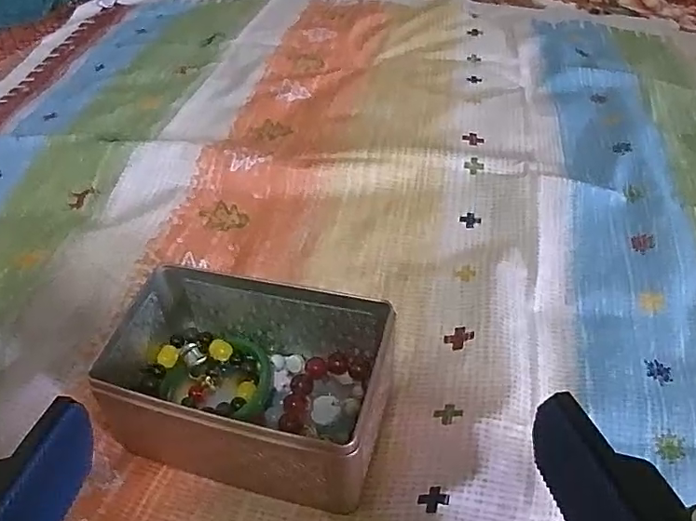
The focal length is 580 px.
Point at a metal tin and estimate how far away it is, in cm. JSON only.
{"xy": [258, 459], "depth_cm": 25.5}
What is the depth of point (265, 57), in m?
0.643
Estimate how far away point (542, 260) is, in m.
0.393
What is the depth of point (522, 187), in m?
0.435
